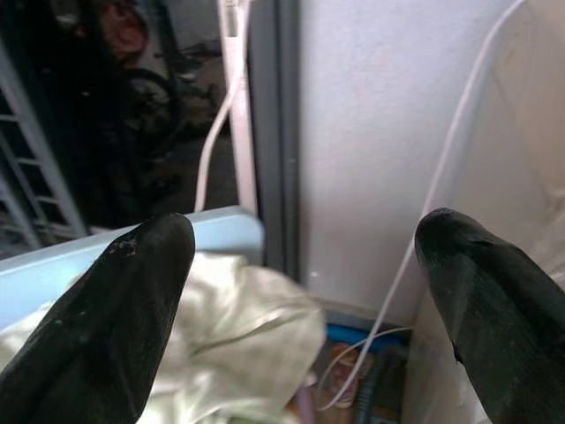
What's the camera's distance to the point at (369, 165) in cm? Close to 72.3 centimeters.
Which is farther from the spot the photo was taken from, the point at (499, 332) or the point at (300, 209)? The point at (300, 209) is deeper.
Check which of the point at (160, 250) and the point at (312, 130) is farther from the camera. Looks like the point at (312, 130).
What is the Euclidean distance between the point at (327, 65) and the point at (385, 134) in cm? The distance is about 16.4 centimeters.
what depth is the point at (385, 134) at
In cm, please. Roughly 67.2 centimeters.
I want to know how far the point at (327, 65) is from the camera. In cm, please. Estimated at 63.0 centimeters.
